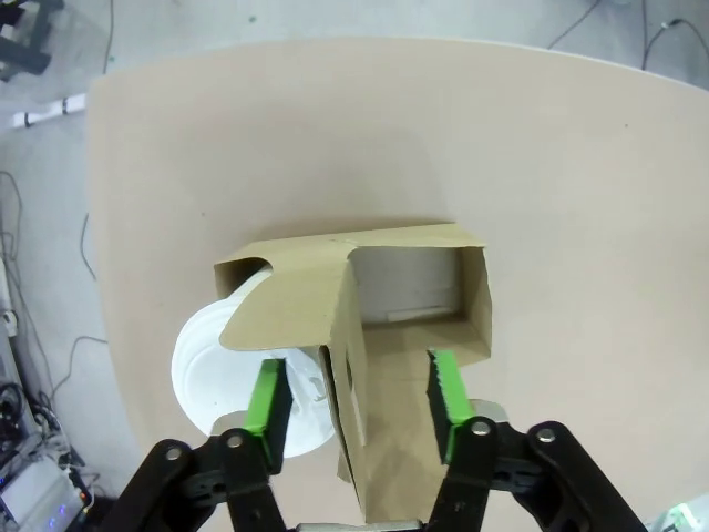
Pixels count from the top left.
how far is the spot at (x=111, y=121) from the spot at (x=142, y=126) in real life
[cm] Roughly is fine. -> 4
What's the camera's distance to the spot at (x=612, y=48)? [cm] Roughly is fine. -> 101
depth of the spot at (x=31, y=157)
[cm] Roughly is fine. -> 111
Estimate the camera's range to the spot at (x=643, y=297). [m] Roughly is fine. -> 0.34
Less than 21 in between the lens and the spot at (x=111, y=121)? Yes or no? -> Yes.
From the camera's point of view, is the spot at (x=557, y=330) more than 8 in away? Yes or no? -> Yes.
